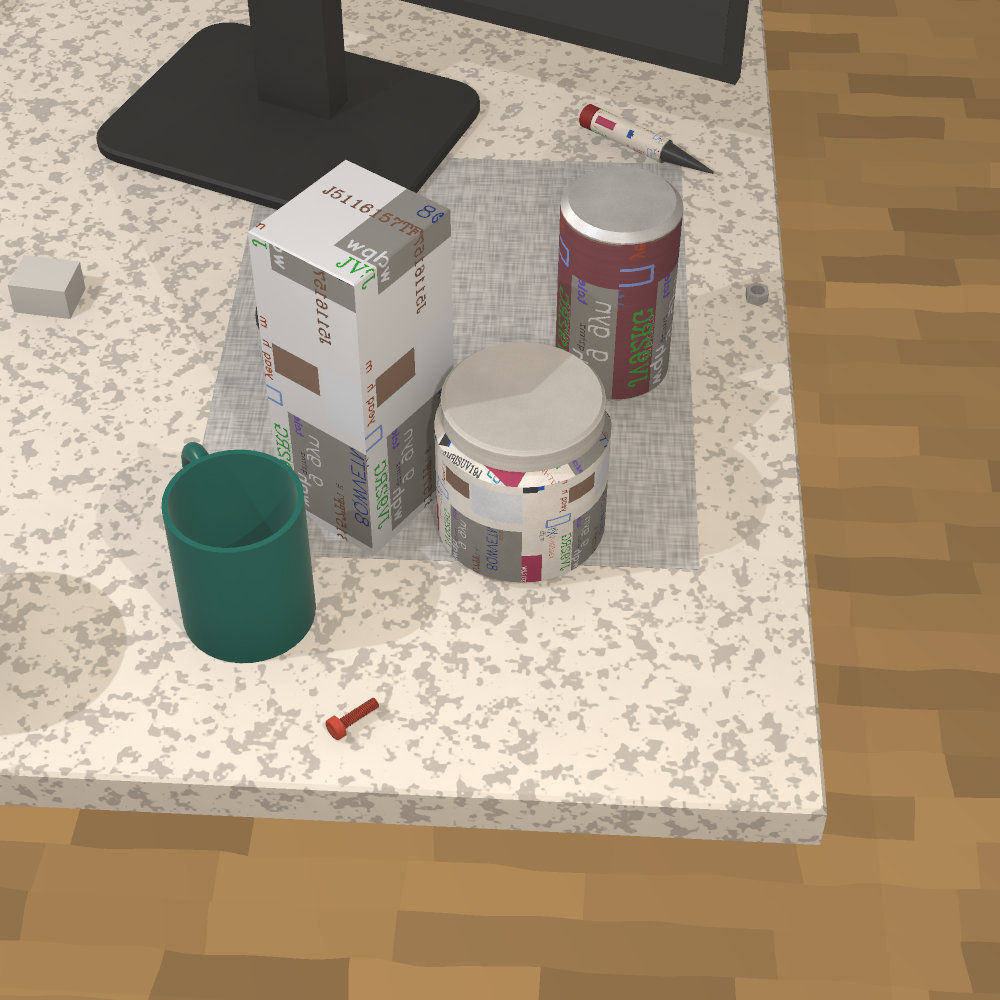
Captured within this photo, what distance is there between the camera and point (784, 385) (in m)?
1.056

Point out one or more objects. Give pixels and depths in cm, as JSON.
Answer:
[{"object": "block", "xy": [46, 287], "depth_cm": 108.1}, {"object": "marker", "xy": [637, 138], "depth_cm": 119.8}]

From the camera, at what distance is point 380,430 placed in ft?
2.980

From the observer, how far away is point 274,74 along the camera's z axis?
1.210 m

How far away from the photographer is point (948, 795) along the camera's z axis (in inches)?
65.56

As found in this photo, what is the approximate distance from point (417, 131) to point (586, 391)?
36.7 cm

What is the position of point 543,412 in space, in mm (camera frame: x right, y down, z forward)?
(21, -43, 900)

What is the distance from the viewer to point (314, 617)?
93.5cm

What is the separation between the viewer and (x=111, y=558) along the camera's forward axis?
96.2cm

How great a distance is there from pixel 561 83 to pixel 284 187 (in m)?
0.224

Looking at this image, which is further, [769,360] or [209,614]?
[769,360]

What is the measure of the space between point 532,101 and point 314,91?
0.152 metres

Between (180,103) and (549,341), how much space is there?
335mm

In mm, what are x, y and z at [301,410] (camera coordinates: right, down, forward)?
(-100, -45, 920)

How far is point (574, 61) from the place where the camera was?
4.212ft

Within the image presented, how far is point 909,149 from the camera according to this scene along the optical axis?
234.5cm

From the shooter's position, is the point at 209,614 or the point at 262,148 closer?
the point at 209,614

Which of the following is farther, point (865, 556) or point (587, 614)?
point (865, 556)
